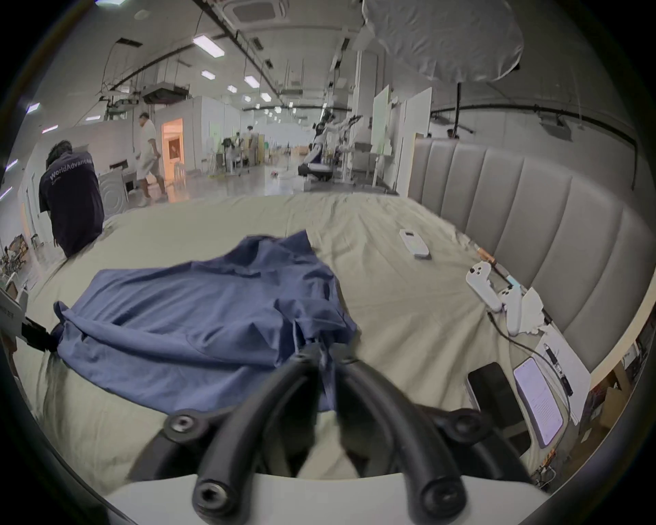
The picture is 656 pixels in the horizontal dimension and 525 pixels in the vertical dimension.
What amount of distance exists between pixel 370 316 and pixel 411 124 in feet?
10.478

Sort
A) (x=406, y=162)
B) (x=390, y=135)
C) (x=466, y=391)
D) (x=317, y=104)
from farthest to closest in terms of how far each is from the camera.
(x=317, y=104) → (x=390, y=135) → (x=406, y=162) → (x=466, y=391)

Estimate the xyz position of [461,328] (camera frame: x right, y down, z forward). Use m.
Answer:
(0.223, 0.110, 0.264)

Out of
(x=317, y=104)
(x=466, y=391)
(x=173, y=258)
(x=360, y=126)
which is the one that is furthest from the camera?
(x=317, y=104)

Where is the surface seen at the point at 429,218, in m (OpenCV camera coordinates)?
(0.405, -0.175, 0.696)

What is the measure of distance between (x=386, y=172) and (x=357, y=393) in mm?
4262

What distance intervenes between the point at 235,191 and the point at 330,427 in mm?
3906

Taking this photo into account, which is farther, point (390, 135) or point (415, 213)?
point (390, 135)

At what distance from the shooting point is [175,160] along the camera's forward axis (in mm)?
4755

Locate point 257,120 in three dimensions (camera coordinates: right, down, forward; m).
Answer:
(-2.435, -4.907, 5.253)

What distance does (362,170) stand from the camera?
5.024 metres

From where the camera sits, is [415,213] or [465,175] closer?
[465,175]

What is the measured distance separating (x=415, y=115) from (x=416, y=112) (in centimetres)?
5.2

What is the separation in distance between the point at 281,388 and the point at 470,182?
75.5 cm

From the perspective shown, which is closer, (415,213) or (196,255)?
(196,255)

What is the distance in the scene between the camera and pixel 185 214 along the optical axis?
696 mm

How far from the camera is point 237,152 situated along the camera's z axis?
522.3 cm

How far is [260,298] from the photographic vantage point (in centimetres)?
31.2

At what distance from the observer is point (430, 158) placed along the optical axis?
2.332 ft

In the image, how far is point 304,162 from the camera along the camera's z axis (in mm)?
3675

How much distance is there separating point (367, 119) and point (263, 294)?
596.8 cm

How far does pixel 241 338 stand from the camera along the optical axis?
0.210 metres

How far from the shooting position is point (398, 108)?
8.808 ft
